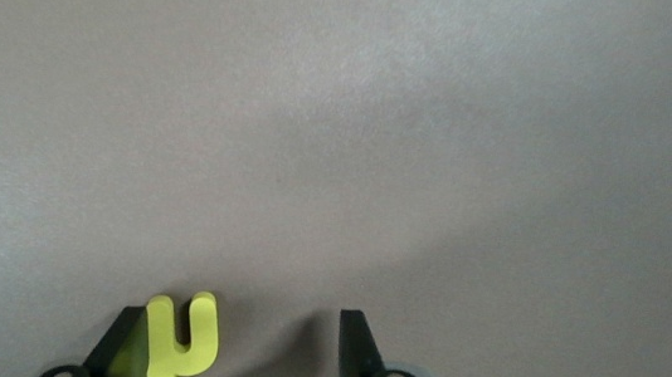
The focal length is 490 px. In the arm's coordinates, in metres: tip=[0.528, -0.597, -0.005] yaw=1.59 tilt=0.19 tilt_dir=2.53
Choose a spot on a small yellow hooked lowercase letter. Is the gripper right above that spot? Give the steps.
Small yellow hooked lowercase letter: pixel (162, 355)
Spot straight below the gripper: (242, 345)
Offset right in the picture: about -0.026 m
Offset up in the picture: about 0.000 m
Picture right, in the arm's axes = (cos(yaw), sin(yaw)) = (cos(1.59), sin(1.59)) = (-0.019, 1.000)
Picture up, in the arm's axes = (-sin(yaw), cos(yaw)) = (-1.000, -0.019)
Move = offset right * picture right + offset up * picture up = -0.026 * (-0.019, 1.000) + 0.000 * (-1.000, -0.019) = (0.000, -0.026) m
Target = tip + move = (0.528, -0.597) + (0.000, -0.026) = (0.528, -0.623) m
Length of the move = sqrt(0.000^2 + (-0.026)^2) = 0.026 m
Lined up (within 0.02 m)? 0.026 >= 0.02, so no
